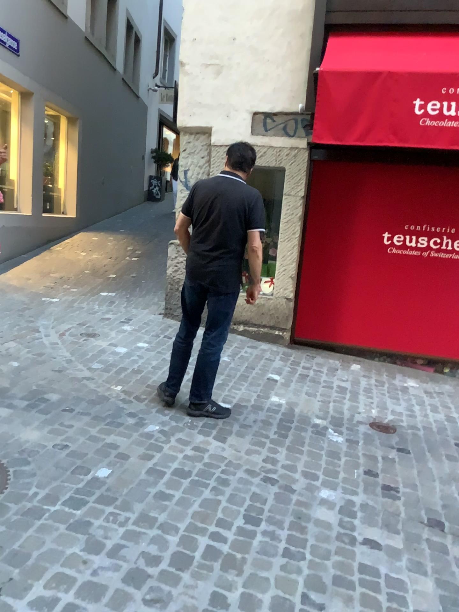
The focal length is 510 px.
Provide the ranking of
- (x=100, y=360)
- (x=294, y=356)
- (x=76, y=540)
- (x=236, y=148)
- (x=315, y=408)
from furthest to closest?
(x=294, y=356), (x=100, y=360), (x=315, y=408), (x=236, y=148), (x=76, y=540)

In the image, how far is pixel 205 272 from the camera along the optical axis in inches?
121

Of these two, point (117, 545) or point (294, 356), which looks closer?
point (117, 545)

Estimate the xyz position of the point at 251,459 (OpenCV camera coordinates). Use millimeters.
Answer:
(122, 871, 2768)

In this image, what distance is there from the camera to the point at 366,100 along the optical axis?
12.9 feet

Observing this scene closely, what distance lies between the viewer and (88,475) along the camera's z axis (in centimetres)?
234

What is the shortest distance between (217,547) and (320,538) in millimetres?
471

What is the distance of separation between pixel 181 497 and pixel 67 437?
0.77 m

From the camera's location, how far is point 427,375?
482 centimetres

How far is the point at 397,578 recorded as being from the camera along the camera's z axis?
197cm

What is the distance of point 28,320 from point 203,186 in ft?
8.54

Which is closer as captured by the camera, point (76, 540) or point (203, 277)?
point (76, 540)

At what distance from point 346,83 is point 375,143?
530 mm

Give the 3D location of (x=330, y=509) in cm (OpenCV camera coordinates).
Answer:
(48, 99, 239)

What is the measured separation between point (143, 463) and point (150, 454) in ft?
0.36

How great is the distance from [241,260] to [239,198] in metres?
0.37

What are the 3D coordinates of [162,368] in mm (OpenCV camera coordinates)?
(-520, 543, 3998)

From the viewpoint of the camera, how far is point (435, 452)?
10.4ft

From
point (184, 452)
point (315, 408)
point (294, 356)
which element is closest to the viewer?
point (184, 452)

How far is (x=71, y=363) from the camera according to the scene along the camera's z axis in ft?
12.5

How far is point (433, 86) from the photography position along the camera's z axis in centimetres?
384

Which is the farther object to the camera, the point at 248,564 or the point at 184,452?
the point at 184,452

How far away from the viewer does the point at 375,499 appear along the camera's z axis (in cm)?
254
